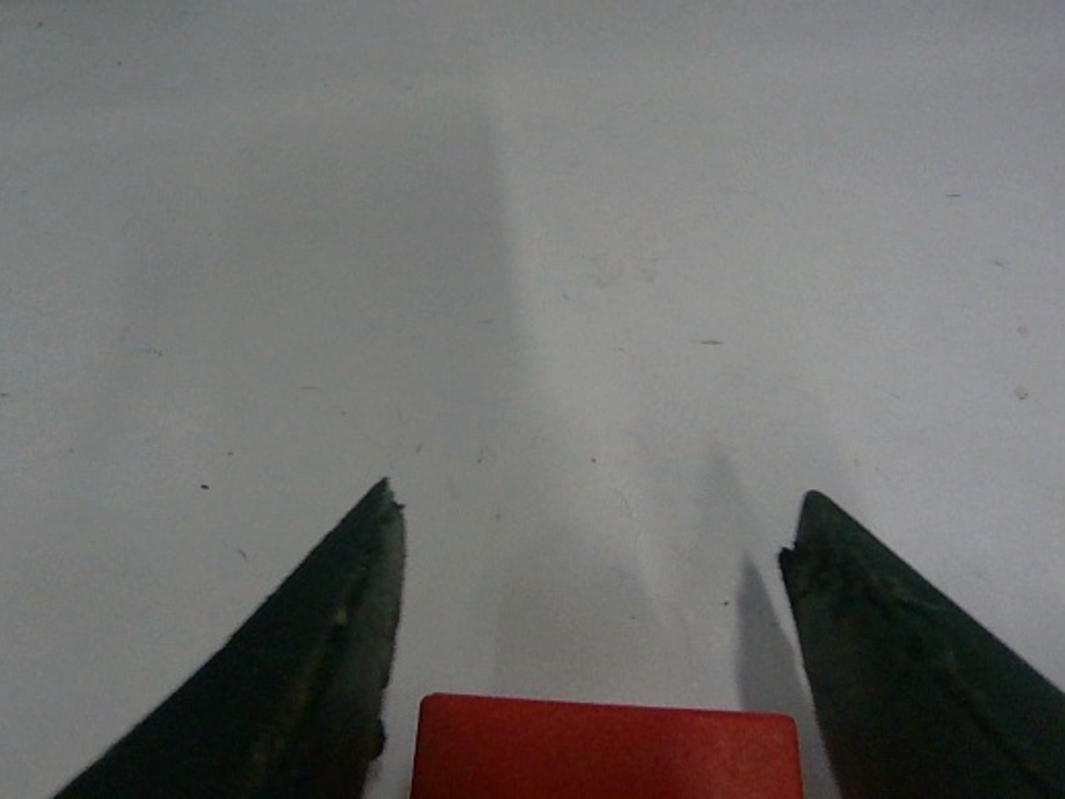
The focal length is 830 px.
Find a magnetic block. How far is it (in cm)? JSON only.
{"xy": [605, 748], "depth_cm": 8.0}
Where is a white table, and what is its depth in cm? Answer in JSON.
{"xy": [506, 228], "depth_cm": 15.4}
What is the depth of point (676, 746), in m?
0.080
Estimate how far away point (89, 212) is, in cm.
15.9
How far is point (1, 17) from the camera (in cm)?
19.3
